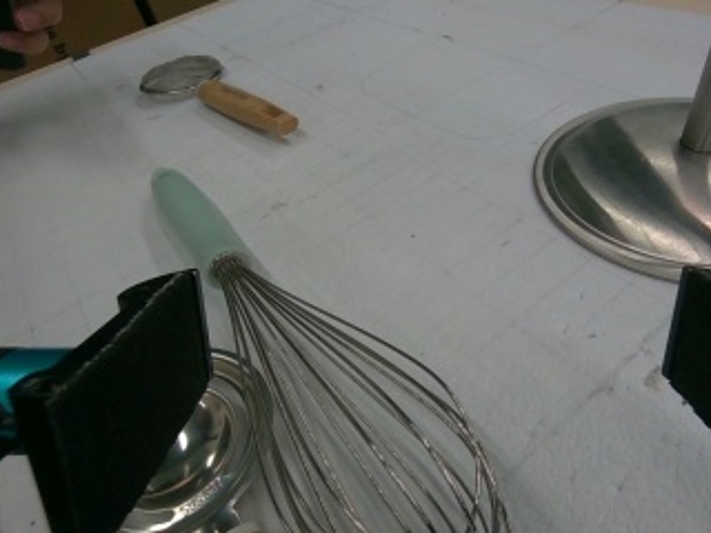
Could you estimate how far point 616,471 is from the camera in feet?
0.465

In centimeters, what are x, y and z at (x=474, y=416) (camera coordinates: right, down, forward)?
(4.1, 5.2, 16.5)

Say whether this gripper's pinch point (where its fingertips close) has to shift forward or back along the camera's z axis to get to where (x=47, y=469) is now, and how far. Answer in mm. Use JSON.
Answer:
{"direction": "back", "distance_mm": 54}

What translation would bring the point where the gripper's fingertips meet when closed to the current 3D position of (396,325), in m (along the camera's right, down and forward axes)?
(0.001, 0.018, 0.088)

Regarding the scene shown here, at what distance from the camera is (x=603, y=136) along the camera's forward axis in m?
0.255

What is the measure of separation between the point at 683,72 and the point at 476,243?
200 millimetres

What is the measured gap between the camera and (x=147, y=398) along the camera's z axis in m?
0.074

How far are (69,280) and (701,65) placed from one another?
0.397m

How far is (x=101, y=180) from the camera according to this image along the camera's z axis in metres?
0.339

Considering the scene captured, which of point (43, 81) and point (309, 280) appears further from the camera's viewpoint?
point (43, 81)

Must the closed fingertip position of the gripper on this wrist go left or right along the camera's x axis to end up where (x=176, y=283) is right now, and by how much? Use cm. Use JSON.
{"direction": "left", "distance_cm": 4.7}

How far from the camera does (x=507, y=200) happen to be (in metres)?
0.240

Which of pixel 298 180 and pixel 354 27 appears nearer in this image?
pixel 298 180

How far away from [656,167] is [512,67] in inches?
6.09

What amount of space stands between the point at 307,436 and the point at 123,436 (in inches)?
4.43

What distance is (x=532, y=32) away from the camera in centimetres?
37.7

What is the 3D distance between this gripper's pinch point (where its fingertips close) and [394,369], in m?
0.079

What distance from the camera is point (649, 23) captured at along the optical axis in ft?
1.146

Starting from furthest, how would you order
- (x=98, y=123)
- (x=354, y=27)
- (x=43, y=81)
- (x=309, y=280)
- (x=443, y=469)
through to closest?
(x=43, y=81) > (x=354, y=27) > (x=98, y=123) > (x=309, y=280) > (x=443, y=469)

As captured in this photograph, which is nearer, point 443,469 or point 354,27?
point 443,469

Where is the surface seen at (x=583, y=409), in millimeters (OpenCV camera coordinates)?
(77, 48, 158)

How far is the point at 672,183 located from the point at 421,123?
5.98 inches

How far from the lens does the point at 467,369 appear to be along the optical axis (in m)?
0.178

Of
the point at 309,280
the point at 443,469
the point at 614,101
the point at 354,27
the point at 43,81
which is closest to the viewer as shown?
the point at 443,469

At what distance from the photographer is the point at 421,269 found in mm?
219

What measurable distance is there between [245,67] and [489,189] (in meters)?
0.287

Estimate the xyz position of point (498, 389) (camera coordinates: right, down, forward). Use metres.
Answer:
(0.051, 0.044, 0.169)
